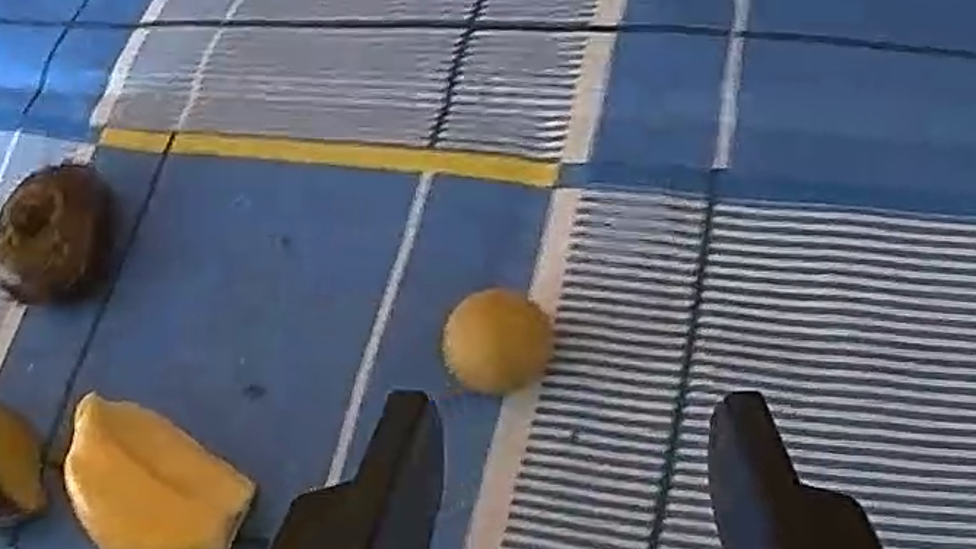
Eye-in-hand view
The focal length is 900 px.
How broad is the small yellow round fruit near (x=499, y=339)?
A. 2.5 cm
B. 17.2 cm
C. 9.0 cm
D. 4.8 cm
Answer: A
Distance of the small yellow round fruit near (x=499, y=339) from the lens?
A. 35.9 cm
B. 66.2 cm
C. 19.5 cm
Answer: C
